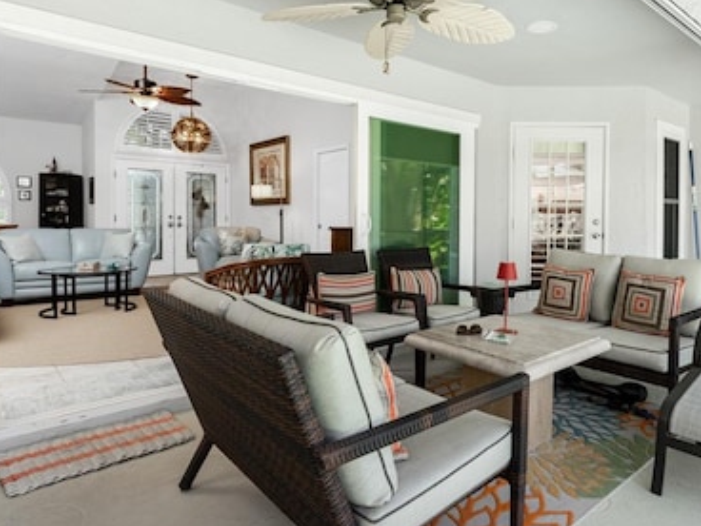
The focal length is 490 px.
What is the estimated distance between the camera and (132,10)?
303 cm

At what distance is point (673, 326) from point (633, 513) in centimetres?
106

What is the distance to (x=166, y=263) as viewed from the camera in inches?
359

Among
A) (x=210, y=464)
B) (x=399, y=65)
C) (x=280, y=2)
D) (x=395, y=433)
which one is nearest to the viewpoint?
(x=395, y=433)

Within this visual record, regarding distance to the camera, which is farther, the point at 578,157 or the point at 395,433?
the point at 578,157

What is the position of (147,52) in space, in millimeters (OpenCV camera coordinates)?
(-1178, -1272, 3082)

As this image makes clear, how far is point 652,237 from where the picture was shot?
4.82m

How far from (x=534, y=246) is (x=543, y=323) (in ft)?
7.09

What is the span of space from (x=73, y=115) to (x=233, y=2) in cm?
696

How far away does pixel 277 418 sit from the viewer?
141cm

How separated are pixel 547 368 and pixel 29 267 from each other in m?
6.53

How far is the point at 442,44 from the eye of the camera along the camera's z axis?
3816 millimetres

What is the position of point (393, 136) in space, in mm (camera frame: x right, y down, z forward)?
(408, -1147, 4320)

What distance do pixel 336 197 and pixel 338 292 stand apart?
3124 mm

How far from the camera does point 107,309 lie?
653cm

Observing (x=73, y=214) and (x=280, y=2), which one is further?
(x=73, y=214)

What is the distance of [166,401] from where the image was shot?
11.1 ft

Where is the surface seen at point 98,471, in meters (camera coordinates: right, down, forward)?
(-1.15, 0.97, 2.66)

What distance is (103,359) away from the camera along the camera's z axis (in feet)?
14.7

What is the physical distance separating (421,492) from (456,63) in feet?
12.5

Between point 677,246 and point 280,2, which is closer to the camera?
point 280,2

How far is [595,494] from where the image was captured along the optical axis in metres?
2.08

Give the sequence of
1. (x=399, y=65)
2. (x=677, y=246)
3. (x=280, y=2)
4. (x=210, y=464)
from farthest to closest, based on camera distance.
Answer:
(x=677, y=246) > (x=399, y=65) > (x=280, y=2) > (x=210, y=464)
